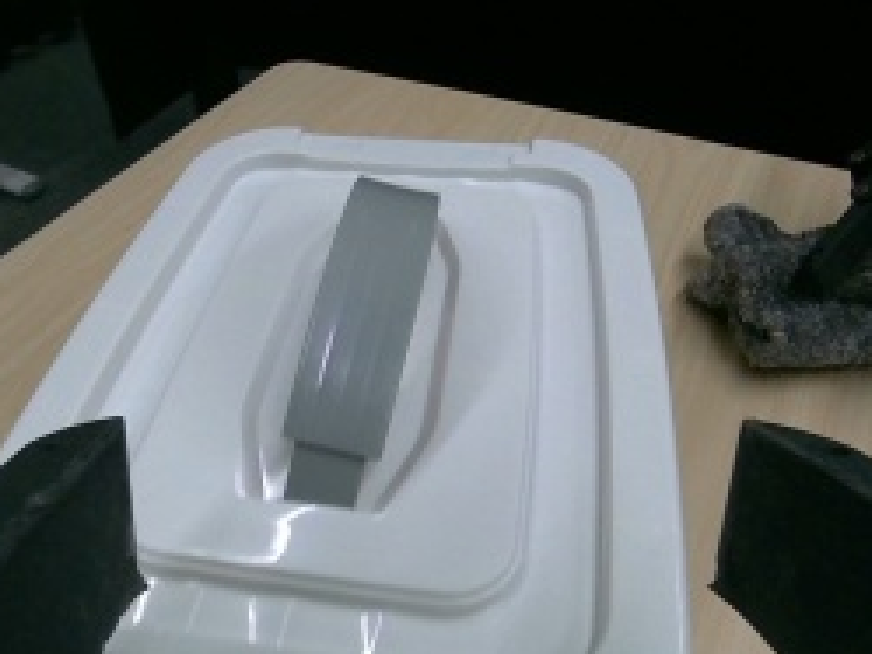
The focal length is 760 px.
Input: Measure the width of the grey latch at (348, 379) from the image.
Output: Around 2.3 cm
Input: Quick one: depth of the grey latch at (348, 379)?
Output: Around 17.9 cm
